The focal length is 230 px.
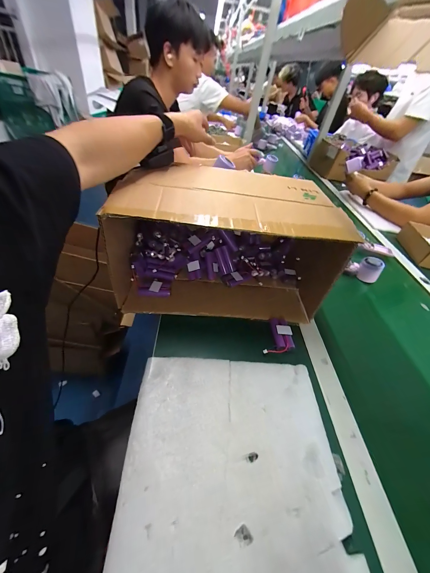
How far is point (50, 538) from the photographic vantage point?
28.1cm

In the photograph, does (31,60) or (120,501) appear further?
(31,60)

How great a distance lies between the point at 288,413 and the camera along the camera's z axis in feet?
1.16

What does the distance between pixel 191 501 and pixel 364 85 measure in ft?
7.78

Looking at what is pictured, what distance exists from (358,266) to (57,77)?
8.370ft

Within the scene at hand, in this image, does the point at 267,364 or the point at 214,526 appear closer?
the point at 214,526

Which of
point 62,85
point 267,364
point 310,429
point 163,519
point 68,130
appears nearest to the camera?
point 163,519

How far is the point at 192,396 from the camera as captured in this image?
35.5 cm

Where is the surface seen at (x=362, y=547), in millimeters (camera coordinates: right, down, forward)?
(172, 305, 267)

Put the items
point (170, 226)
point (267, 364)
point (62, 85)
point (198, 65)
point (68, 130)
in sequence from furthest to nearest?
1. point (62, 85)
2. point (198, 65)
3. point (170, 226)
4. point (267, 364)
5. point (68, 130)

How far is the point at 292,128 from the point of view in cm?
208.8

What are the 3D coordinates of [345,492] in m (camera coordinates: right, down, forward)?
(0.173, 0.274, 0.304)

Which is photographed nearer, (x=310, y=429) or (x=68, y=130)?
(x=68, y=130)

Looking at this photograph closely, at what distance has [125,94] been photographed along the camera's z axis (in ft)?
2.62

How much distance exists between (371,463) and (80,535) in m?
0.42

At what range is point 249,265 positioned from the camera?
1.824ft

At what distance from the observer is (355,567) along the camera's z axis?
0.25 metres

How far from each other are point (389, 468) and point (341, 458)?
14.36 inches

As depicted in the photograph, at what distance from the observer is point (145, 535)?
0.24 metres

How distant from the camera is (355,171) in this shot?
3.465 feet

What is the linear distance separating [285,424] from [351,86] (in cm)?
218.7

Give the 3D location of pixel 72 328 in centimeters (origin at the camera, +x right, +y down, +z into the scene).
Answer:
(-50.0, 14.6, 80.3)

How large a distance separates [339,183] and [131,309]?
4.631 feet
